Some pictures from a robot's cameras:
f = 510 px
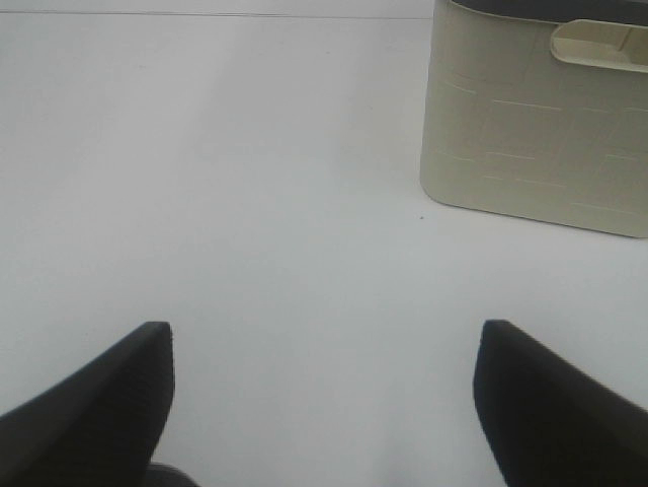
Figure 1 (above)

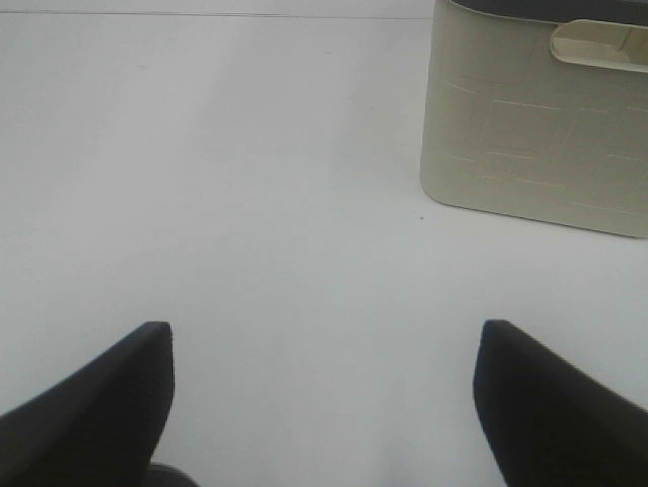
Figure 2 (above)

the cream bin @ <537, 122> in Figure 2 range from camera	36 centimetres
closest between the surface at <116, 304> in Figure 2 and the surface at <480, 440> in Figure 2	The surface at <480, 440> in Figure 2
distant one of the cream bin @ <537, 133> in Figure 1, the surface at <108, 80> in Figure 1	The surface at <108, 80> in Figure 1
